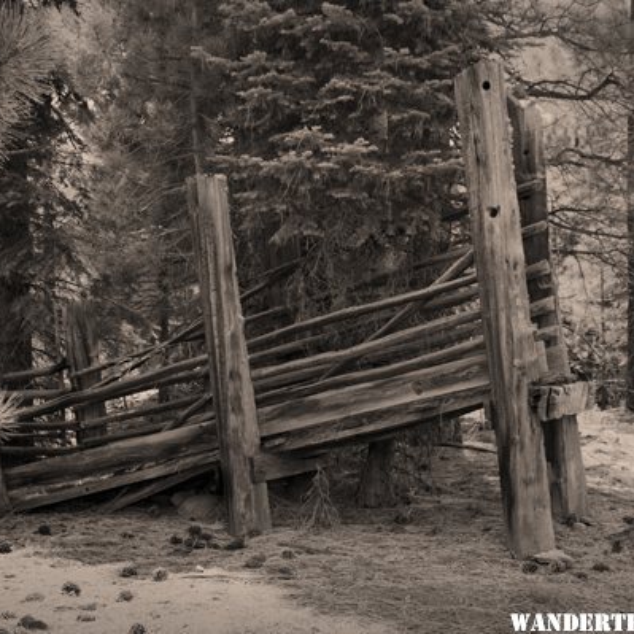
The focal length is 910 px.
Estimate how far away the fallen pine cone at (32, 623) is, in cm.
479.9
